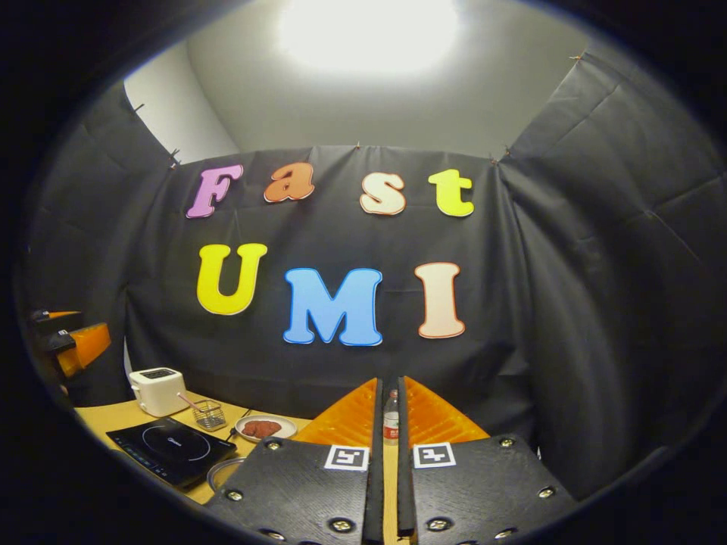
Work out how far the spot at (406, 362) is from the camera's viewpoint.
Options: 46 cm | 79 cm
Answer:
79 cm
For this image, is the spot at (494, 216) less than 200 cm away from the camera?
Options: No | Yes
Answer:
Yes
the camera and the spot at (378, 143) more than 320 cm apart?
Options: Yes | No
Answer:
No
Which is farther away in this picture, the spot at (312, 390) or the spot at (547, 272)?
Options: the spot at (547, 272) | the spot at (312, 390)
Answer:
the spot at (312, 390)
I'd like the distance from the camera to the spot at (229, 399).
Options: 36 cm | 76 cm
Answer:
76 cm
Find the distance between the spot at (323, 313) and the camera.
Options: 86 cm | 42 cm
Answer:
86 cm
